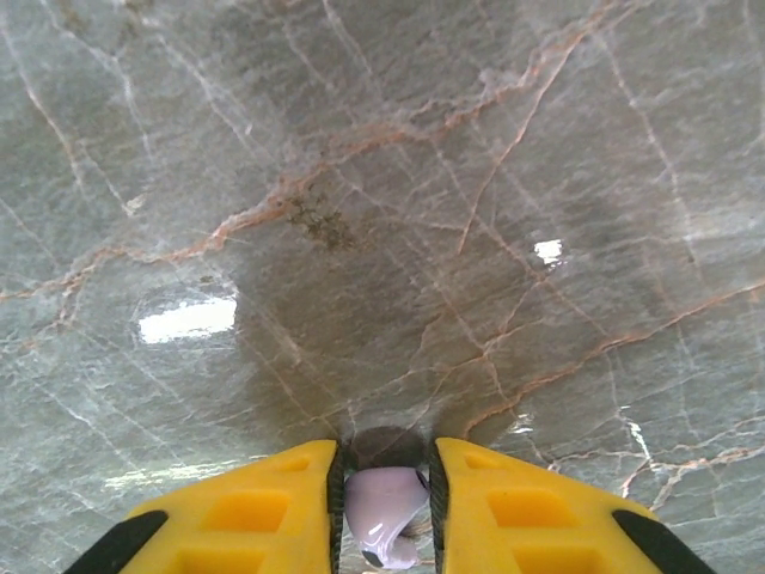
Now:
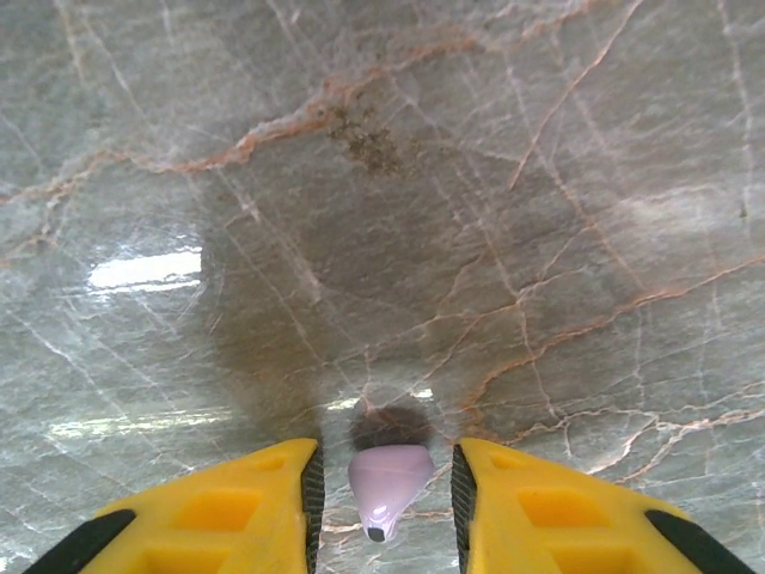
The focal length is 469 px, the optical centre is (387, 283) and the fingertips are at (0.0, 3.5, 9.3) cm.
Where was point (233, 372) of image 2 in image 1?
[232, 429]
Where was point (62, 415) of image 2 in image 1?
[87, 474]
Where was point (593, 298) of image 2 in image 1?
[558, 346]
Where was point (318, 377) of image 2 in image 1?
[309, 431]
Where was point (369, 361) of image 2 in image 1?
[354, 415]
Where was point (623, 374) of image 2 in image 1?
[604, 417]
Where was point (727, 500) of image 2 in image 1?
[748, 543]
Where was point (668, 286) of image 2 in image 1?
[631, 331]
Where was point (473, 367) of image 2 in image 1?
[453, 417]
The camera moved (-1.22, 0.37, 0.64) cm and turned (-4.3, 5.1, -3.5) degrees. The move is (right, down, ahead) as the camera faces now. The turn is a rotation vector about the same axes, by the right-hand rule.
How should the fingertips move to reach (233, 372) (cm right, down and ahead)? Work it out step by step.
In image 1: (232, 429)
Lens distortion: small
Corrected for the turn = (232, 429) rotated by (4.3, -5.1, 3.5) degrees = (180, 384)
Parallax in x = 180 - 233 = -53 px
Pixels from centre = 180 - 387 = -207 px
Depth = (focal length × move right - pixels from centre × move ahead) / parallax = (469 × (-1.22) - (-207) × 0.64) / (-53) = (-572.18 - (-132.48)) / (-53) = -439.7 / (-53) = 8.3 cm
Right of the camera = (x - centre x) × depth / focal length = (233 - 387) × 8.3 / 469 = -2.7 cm
Down from the camera = (y - centre y) × depth / focal length = (372 - 283) × 8.3 / 469 = 1.6 cm
Offset = (right, down, depth) - fingertips = (-2.7, 1.6, 8.3) - (0.0, 3.5, 9.3) = (-2.7, -1.9, -1.0) cm
Would closing now pinch that exact spot? no
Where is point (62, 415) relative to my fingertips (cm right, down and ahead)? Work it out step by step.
In image 1: (87, 474)
Lens distortion: small
Corrected for the turn = (87, 474) rotated by (4.3, -5.1, 3.5) degrees = (23, 425)
Parallax in x = 23 - 62 = -39 px
Pixels from centre = 23 - 387 = -364 px
Depth = (focal length × move right - pixels from centre × move ahead) / parallax = (469 × (-1.22) - (-364) × 0.64) / (-39) = (-572.18 - (-232.96)) / (-39) = -339.22 / (-39) = 8.7 cm
Right of the camera = (x - centre x) × depth / focal length = (62 - 387) × 8.7 / 469 = -6.0 cm
Down from the camera = (y - centre y) × depth / focal length = (415 - 283) × 8.7 / 469 = 2.4 cm
Offset = (right, down, depth) - fingertips = (-6.0, 2.4, 8.7) - (0.0, 3.5, 9.3) = (-6.0, -1.1, -0.6) cm
Would closing now pinch that exact spot? no
